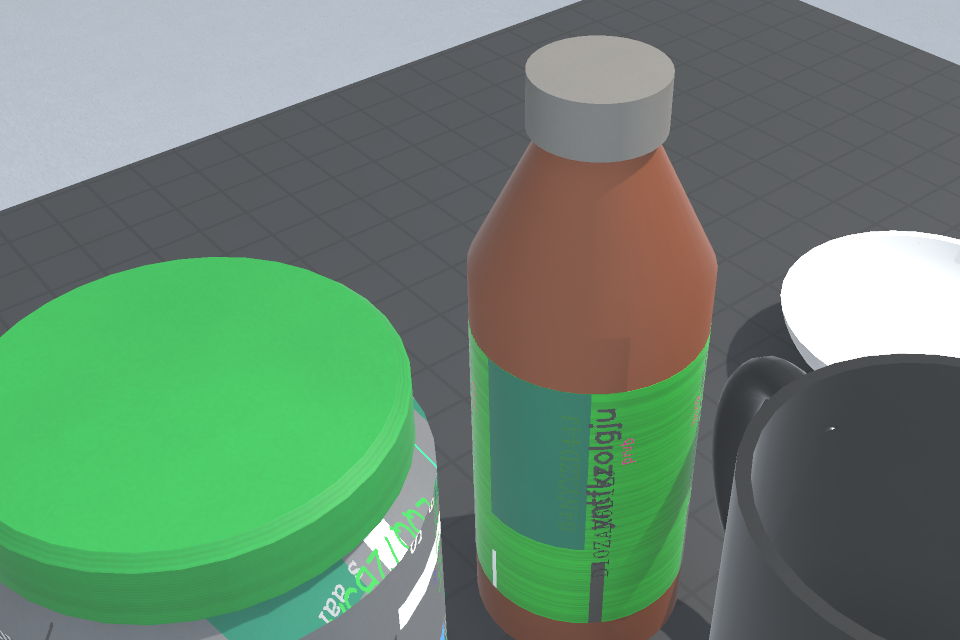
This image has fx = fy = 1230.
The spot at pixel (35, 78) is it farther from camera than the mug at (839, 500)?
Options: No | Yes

Yes

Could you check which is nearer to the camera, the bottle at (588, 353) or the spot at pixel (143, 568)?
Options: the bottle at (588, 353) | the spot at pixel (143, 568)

the spot at pixel (143, 568)

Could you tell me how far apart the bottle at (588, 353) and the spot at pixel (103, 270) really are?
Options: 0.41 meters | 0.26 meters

0.26 meters

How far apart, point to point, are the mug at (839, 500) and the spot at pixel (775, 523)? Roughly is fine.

0.02 meters

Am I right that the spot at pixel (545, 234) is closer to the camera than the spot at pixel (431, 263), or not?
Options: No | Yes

Yes

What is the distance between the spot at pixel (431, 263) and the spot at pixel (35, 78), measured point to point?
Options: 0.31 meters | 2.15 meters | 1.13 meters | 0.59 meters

2.15 meters

